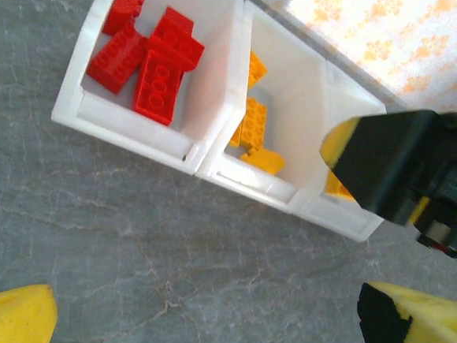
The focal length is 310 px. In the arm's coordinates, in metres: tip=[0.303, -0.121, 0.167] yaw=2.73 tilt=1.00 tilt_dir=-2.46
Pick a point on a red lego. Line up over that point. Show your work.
Red lego: pixel (121, 55)
Going straight down, the gripper lands at: (78, 307)
Gap right in the picture ~ 0.002 m
Gap up in the picture ~ 0.207 m
Picture right, in the arm's axes = (cos(yaw), sin(yaw)) = (cos(2.73), sin(2.73)) = (-0.916, 0.400)
Picture up, in the arm's axes = (-sin(yaw), cos(yaw)) = (-0.400, -0.916)
Move = gap right * picture right + gap up * picture up = 0.002 * (-0.916, 0.400) + 0.207 * (-0.400, -0.916) = (-0.085, -0.189) m
New position = tip + move = (0.303, -0.121) + (-0.085, -0.189) = (0.218, -0.310) m
Length of the move = sqrt((-0.085)**2 + (-0.189)**2) = 0.207 m
Lined up before the move (within 0.02 m)? 0.207 >= 0.02, so no
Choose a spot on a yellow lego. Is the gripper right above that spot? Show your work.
Yellow lego: pixel (263, 159)
Going straight down, the gripper lands at: (78, 307)
Gap right in the picture ~ 0.160 m
Gap up in the picture ~ 0.144 m
Picture right, in the arm's axes = (cos(yaw), sin(yaw)) = (cos(2.73), sin(2.73)) = (-0.916, 0.400)
Picture up, in the arm's axes = (-sin(yaw), cos(yaw)) = (-0.400, -0.916)
Move = gap right * picture right + gap up * picture up = 0.160 * (-0.916, 0.400) + 0.144 * (-0.400, -0.916) = (-0.204, -0.068) m
New position = tip + move = (0.303, -0.121) + (-0.204, -0.068) = (0.099, -0.189) m
Length of the move = sqrt((-0.204)**2 + (-0.068)**2) = 0.215 m
Lined up (within 0.02 m)? 0.215 >= 0.02, so no
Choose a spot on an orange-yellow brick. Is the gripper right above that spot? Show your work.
Orange-yellow brick: pixel (254, 120)
Going straight down, the gripper lands at: (78, 307)
Gap right in the picture ~ 0.166 m
Gap up in the picture ~ 0.203 m
Picture right, in the arm's axes = (cos(yaw), sin(yaw)) = (cos(2.73), sin(2.73)) = (-0.916, 0.400)
Picture up, in the arm's axes = (-sin(yaw), cos(yaw)) = (-0.400, -0.916)
Move = gap right * picture right + gap up * picture up = 0.166 * (-0.916, 0.400) + 0.203 * (-0.400, -0.916) = (-0.233, -0.120) m
New position = tip + move = (0.303, -0.121) + (-0.233, -0.120) = (0.070, -0.241) m
Length of the move = sqrt((-0.233)**2 + (-0.120)**2) = 0.262 m
Lined up (within 0.02 m)? 0.262 >= 0.02, so no
